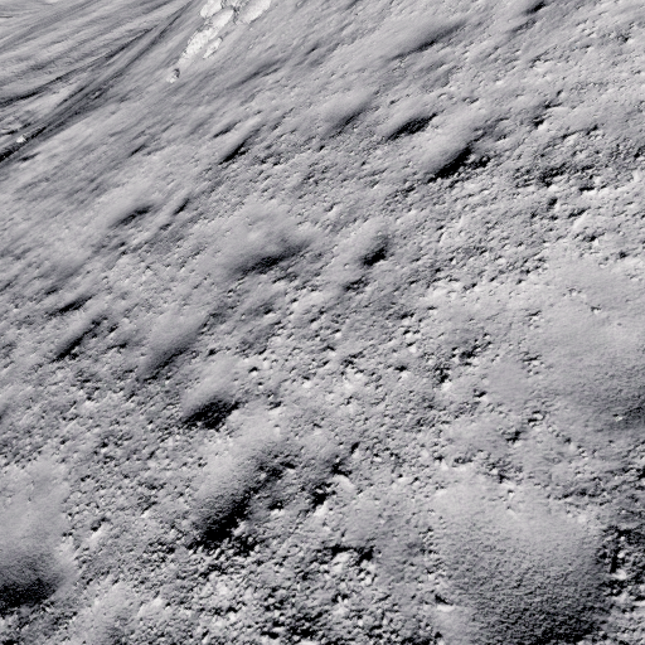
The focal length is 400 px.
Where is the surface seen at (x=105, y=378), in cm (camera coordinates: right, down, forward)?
(-282, 71, 519)

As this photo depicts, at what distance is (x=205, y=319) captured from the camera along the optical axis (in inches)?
194

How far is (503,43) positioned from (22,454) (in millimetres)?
8054

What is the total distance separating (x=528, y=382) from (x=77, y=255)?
26.6 feet

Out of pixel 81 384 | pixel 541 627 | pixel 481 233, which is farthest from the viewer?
pixel 81 384

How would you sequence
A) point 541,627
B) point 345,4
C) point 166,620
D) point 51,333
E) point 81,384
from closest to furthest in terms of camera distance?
point 541,627 → point 166,620 → point 81,384 → point 51,333 → point 345,4

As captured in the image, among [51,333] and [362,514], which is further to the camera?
[51,333]

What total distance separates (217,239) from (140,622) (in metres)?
4.30

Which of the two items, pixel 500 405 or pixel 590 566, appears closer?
pixel 590 566

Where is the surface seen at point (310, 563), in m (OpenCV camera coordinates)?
(-0.09, 1.69, 2.98)

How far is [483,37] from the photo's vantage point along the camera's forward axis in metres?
5.27

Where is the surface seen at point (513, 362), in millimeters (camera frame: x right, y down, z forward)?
(1416, 285, 3084)

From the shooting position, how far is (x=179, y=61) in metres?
12.1

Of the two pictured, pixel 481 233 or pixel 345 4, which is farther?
pixel 345 4

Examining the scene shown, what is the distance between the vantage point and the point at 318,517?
3.12m

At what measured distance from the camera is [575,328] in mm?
3017

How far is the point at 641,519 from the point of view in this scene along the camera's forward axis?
2.37 meters

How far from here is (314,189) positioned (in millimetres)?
5276

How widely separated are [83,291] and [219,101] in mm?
5051

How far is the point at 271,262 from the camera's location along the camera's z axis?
16.1ft

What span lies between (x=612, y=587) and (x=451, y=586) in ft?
2.72

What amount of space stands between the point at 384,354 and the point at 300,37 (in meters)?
8.07

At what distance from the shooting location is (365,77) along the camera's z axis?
612 cm
